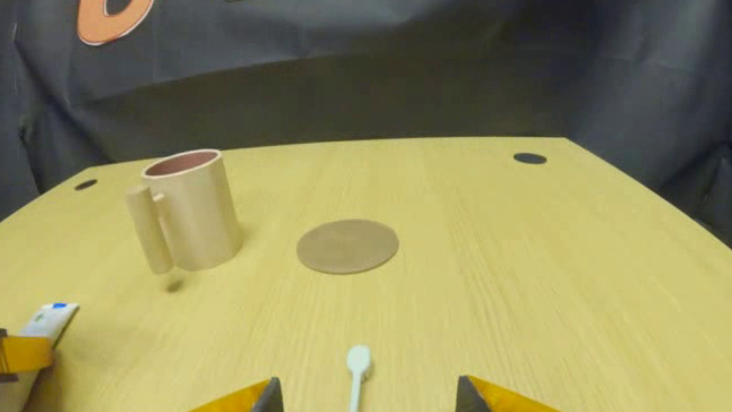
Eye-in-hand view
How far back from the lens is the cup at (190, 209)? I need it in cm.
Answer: That's 26.9 centimetres.
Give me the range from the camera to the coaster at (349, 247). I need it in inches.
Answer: 12.2 inches from the camera.
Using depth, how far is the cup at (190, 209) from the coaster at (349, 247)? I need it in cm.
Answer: Just about 13.9 centimetres.
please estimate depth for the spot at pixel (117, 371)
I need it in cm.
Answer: 17.4 centimetres, roughly.
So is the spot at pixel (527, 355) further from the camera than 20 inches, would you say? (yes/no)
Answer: no
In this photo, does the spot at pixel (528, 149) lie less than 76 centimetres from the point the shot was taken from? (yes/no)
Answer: yes
